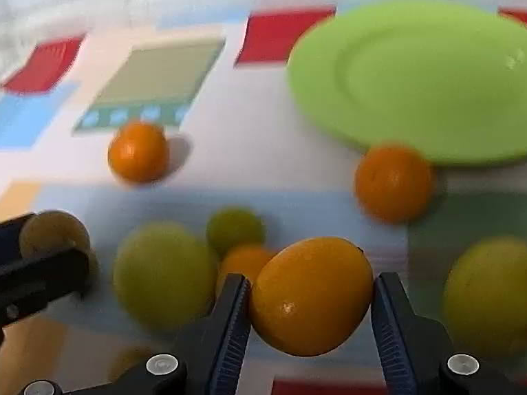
> Judging by the image, how wide do you think the orange fruit seen at (394, 179) is? I need it in mm. Number only.
39
> how far between the orange fruit seen at (394, 179) and the green plate seen at (459, 82)
I need it in mm. Number only.
139
> For this photo, is the orange fruit seen at (394, 179) or the green plate seen at (459, 82) closer to the camera?
orange fruit
